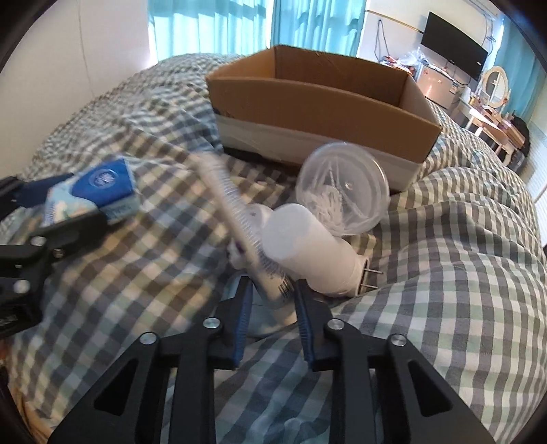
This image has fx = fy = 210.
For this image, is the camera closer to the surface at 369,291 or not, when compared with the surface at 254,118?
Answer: yes
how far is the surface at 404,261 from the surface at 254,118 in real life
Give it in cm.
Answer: Straight line: 18.3 cm.
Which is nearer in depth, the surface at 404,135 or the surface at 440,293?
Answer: Closer: the surface at 440,293
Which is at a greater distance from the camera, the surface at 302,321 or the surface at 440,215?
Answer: The surface at 440,215 is deeper.
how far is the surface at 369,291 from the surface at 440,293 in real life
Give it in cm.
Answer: About 5.7 cm.
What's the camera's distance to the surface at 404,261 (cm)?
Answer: Roughly 14.6 cm.
